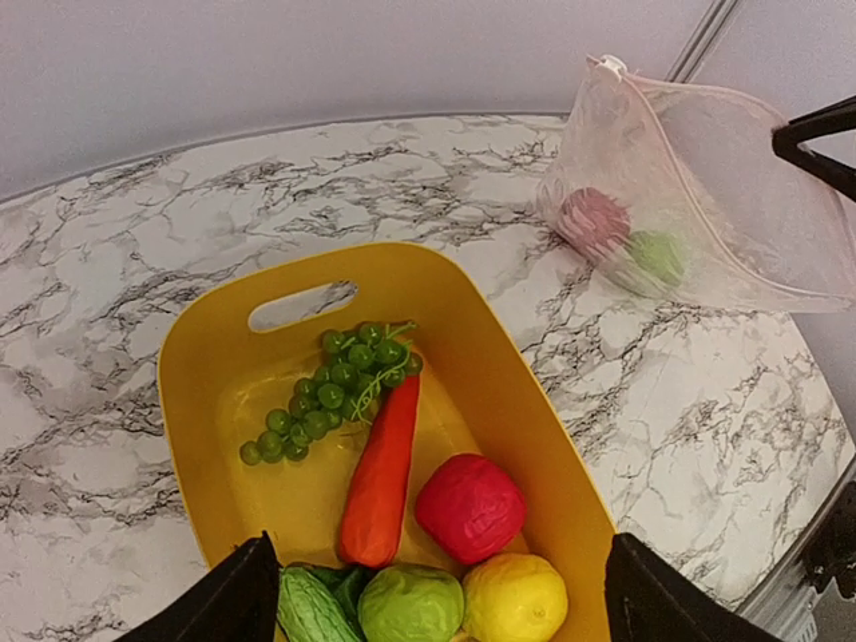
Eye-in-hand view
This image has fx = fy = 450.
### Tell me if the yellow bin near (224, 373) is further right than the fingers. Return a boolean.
false

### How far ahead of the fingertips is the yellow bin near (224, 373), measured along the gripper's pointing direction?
20.3 cm

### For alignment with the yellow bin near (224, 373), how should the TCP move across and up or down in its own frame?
15.8 cm left, 7.0 cm down

